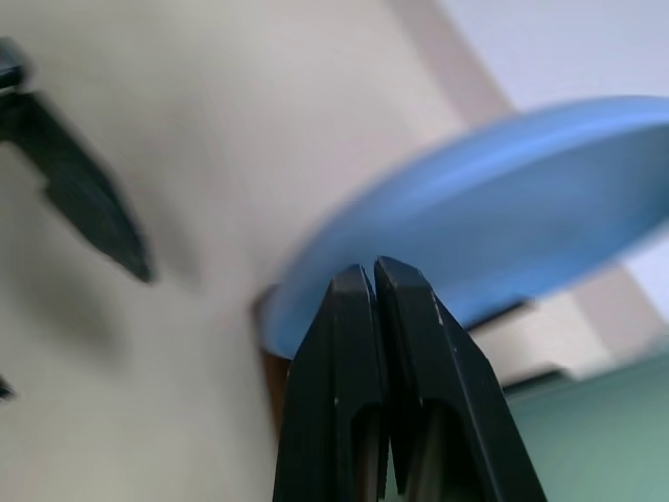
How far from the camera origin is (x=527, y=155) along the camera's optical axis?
78mm

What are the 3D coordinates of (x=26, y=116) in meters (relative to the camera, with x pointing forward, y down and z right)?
(0.153, -0.050, -0.113)

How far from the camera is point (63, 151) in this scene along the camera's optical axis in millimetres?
147

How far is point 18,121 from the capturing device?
152mm

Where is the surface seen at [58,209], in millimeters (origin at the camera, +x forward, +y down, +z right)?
(147, -14, -97)

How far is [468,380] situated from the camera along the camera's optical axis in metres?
0.062

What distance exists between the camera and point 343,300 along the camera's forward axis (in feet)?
0.239

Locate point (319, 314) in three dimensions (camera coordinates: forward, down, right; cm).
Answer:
(7.2, 1.1, -0.2)

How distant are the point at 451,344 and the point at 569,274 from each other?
0.484 ft

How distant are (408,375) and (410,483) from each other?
0.018 m

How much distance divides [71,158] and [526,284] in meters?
0.194

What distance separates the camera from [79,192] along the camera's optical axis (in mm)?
145

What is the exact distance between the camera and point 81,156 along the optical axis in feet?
0.496

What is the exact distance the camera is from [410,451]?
0.062 metres

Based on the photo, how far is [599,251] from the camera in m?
0.171

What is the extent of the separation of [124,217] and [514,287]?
0.167m
